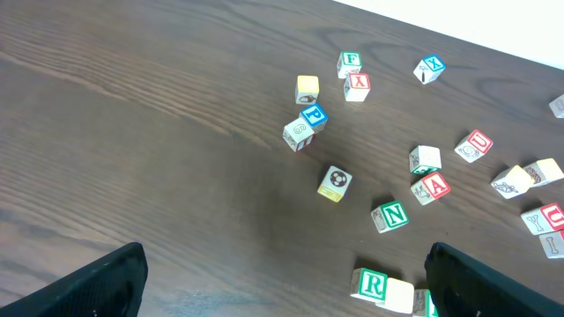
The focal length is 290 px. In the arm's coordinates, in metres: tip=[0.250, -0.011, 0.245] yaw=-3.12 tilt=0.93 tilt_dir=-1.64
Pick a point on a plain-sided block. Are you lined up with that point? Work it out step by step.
Plain-sided block: at (333, 186)
Going straight down, the gripper lands at: (256, 288)
Offset right in the picture ≈ 0.088 m
Offset up in the picture ≈ 0.115 m
Picture right, in the arm's axes = (cos(yaw), sin(yaw)) = (cos(-3.12), sin(-3.12)) = (-1.000, -0.022)
Picture up, in the arm's axes = (-sin(yaw), cos(yaw)) = (0.022, -1.000)
Move = offset right × picture right + offset up × picture up = 0.088 × (-1.000, -0.022) + 0.115 × (0.022, -1.000) = (-0.085, -0.117) m
Goal = tip + move = (0.250, -0.011) + (-0.085, -0.117) = (0.165, -0.128) m
Distance to move = √((-0.085)² + (-0.117)²) = 0.145 m
Lined up (within 0.02 m)? 0.145 ≥ 0.02, so no
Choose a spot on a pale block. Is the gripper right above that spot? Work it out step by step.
Pale block: at (472, 148)
Going straight down, the gripper lands at: (256, 288)
Offset right in the picture ≈ 0.295 m
Offset up in the picture ≈ 0.182 m
Picture right, in the arm's axes = (cos(yaw), sin(yaw)) = (cos(-3.12), sin(-3.12)) = (-1.000, -0.022)
Picture up, in the arm's axes = (-sin(yaw), cos(yaw)) = (0.022, -1.000)
Move = offset right × picture right + offset up × picture up = 0.295 × (-1.000, -0.022) + 0.182 × (0.022, -1.000) = (-0.291, -0.188) m
Goal = tip + move = (0.250, -0.011) + (-0.291, -0.188) = (-0.041, -0.199) m
Distance to move = √((-0.291)² + (-0.188)²) = 0.346 m
Lined up (within 0.02 m)? 0.346 ≥ 0.02, so no
